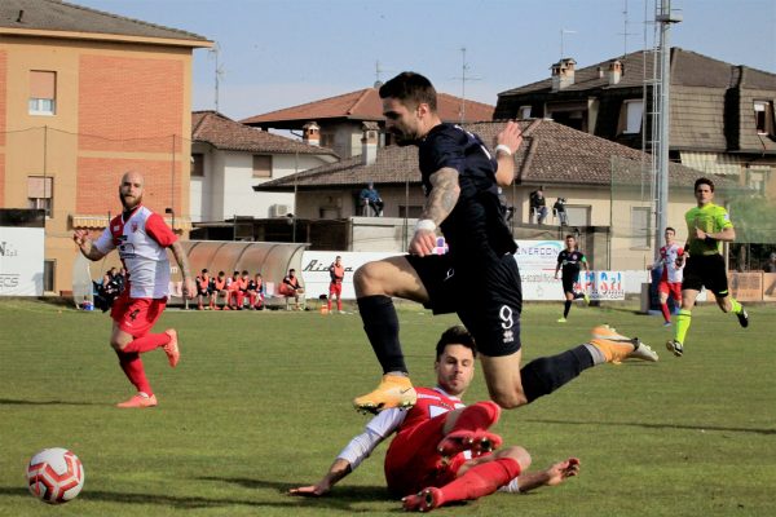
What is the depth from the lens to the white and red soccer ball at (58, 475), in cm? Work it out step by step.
Opposite edges: (25, 475), (85, 475)
Physical span across the view ≈ 30.0 cm
Apparent span = 85 − 25 = 60 px
Focal length ≈ 1430 px
Distance from the camera = focal length × physical span / apparent span = 1430 × 30.0 / 60 = 715.0 cm
